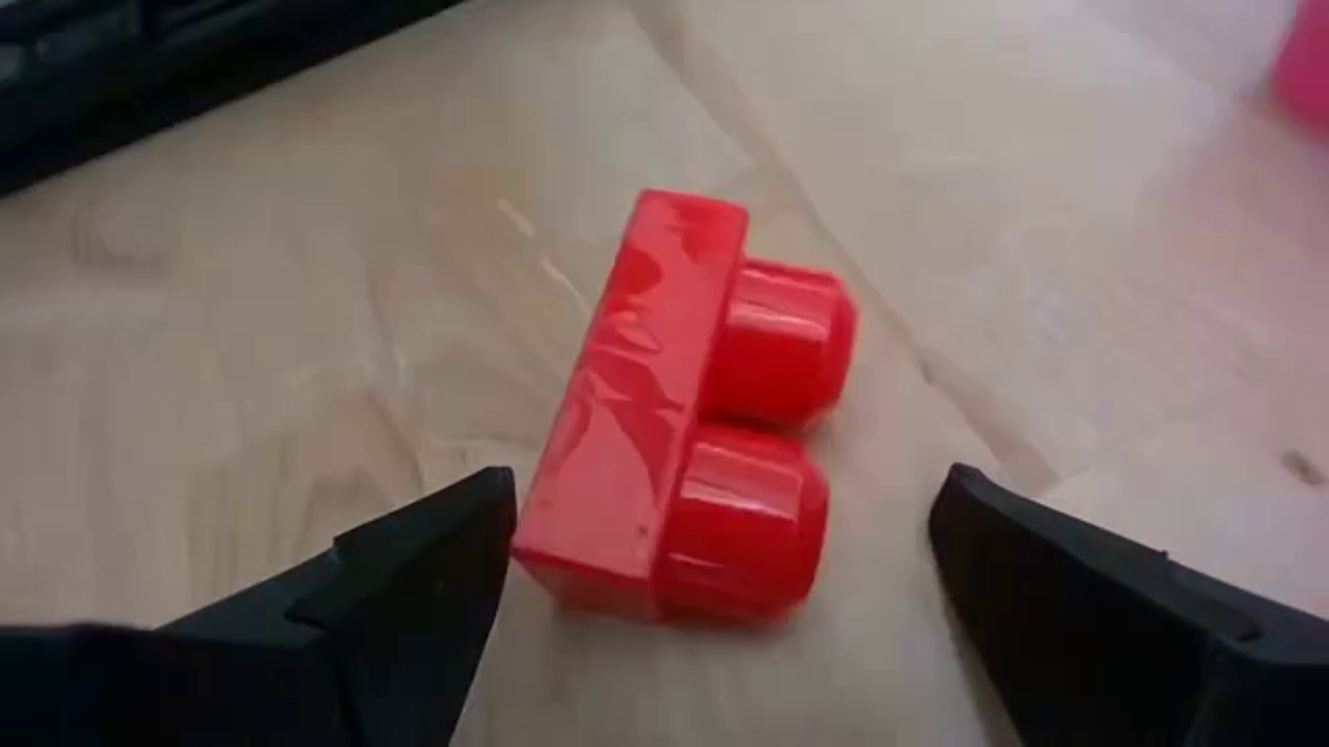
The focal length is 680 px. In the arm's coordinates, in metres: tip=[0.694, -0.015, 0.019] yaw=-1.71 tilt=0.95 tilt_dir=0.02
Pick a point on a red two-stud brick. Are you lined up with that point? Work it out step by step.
Red two-stud brick: pixel (686, 434)
Spot straight below the gripper: (733, 490)
Error right in the picture ≈ -0.004 m
Error up in the picture ≈ 0.002 m
Picture right, in the arm's axes = (cos(yaw), sin(yaw)) = (cos(-1.71), sin(-1.71)) = (-0.139, -0.990)
Picture up, in the arm's axes = (-sin(yaw), cos(yaw)) = (0.990, -0.139)
Move = error right * picture right + error up * picture up = -0.004 * (-0.139, -0.990) + 0.002 * (0.990, -0.139) = (0.003, 0.004) m
New position = tip + move = (0.694, -0.015) + (0.003, 0.004) = (0.697, -0.011) m
Length of the move = sqrt(0.003^2 + 0.004^2) = 0.005 m
Lined up (within 0.02 m)? 0.005 < 0.02, so yes
